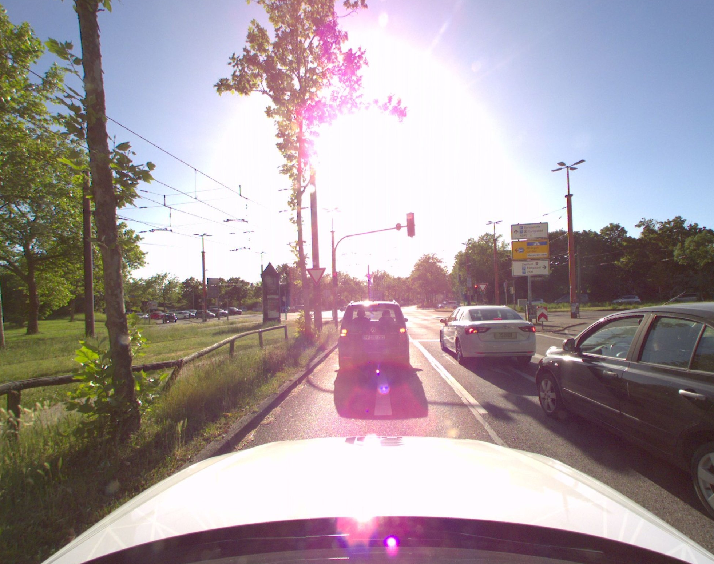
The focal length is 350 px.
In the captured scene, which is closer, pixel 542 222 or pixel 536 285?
pixel 542 222

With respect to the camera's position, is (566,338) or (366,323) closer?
(566,338)

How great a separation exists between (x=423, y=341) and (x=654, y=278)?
62.1m

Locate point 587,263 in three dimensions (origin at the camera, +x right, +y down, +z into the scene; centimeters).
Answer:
(3890, -302, 5831)

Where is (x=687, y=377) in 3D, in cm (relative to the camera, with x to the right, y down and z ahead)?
(253, 72, 258)

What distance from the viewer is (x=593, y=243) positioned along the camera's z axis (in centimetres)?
5888

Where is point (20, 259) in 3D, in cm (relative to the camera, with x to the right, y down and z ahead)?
(-2588, -162, 2830)

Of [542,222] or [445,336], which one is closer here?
[445,336]

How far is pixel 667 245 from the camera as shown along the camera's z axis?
59.0 m

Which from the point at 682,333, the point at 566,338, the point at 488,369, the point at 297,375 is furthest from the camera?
the point at 488,369

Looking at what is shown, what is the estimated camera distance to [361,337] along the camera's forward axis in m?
8.00

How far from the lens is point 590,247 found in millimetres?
59639

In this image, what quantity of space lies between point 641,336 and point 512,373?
4321 millimetres

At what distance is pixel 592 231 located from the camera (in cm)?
6267

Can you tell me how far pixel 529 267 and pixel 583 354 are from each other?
19743 mm

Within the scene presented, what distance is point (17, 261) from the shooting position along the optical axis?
29.5m

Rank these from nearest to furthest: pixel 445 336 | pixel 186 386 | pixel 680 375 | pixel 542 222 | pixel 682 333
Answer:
1. pixel 680 375
2. pixel 682 333
3. pixel 186 386
4. pixel 445 336
5. pixel 542 222

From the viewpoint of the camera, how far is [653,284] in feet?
192

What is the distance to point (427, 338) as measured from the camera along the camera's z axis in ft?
50.8

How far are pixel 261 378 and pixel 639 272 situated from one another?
74.6 m

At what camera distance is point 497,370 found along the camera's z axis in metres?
7.57

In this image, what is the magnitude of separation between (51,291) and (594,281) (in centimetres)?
7413

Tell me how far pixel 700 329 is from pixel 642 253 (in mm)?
74370
